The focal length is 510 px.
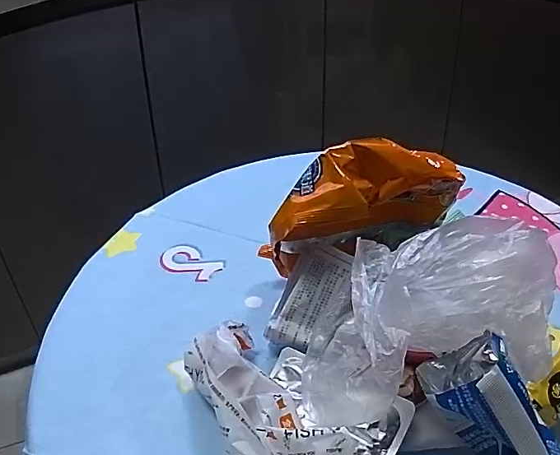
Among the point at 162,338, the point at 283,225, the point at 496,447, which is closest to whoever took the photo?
the point at 496,447

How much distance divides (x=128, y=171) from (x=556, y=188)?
52.03 inches

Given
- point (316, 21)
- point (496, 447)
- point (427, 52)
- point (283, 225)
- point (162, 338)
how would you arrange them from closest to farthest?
1. point (496, 447)
2. point (283, 225)
3. point (162, 338)
4. point (316, 21)
5. point (427, 52)

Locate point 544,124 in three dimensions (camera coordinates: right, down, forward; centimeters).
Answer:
(75.0, -33.0, 129.9)

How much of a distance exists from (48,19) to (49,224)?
0.384 m

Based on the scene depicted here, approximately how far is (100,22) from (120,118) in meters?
0.179

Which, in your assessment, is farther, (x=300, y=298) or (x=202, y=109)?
(x=202, y=109)

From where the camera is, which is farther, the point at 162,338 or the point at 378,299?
the point at 162,338

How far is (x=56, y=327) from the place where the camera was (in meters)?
0.365

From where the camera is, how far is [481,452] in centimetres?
24.0

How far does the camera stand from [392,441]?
264 mm

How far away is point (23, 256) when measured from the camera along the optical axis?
892 millimetres

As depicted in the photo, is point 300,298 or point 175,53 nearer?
point 300,298

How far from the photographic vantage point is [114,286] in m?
0.402

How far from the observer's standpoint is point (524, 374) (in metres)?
0.234

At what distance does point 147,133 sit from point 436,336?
748 mm

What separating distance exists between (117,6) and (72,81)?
0.472 ft

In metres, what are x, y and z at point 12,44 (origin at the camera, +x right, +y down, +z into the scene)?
(-0.414, -0.317, 0.697)

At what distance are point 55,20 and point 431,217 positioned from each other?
66.3cm

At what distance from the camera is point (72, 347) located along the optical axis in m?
0.347

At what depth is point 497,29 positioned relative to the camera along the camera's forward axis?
1.061 meters

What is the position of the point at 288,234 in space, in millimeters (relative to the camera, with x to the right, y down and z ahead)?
(5, 4, 312)

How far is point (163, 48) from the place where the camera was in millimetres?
814
